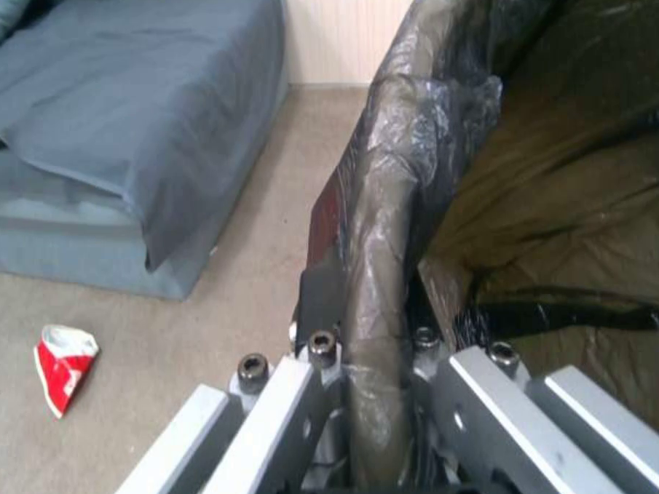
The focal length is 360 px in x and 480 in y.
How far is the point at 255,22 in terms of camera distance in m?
0.916

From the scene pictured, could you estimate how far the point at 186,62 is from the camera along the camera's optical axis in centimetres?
72.7

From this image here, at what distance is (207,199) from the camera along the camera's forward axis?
705 millimetres

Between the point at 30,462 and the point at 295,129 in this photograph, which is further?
the point at 295,129

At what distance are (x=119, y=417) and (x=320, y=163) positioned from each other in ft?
2.152

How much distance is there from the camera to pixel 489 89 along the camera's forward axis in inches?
5.56

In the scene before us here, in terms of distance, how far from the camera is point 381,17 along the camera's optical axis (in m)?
1.131

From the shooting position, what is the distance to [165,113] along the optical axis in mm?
618

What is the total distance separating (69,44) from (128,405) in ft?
2.265

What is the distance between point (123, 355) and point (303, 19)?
93.0 cm

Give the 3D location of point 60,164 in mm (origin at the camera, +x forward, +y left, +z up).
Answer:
(527, 406, 93)

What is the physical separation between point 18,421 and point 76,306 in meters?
0.200

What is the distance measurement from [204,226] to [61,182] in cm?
26.1

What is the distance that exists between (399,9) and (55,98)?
0.926 meters

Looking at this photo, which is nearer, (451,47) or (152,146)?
(451,47)

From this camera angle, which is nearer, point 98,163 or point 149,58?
point 98,163

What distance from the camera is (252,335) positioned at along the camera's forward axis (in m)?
0.680

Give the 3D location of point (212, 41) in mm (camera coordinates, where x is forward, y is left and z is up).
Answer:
(786, 259, 343)

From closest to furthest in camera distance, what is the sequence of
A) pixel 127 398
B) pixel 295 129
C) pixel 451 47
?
pixel 451 47, pixel 127 398, pixel 295 129

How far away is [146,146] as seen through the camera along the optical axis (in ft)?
1.844

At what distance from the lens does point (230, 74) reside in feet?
2.569

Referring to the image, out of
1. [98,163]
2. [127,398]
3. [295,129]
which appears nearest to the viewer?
[98,163]

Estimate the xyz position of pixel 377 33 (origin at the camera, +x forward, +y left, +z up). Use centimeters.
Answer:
(116.2, -15.5, 51.9)
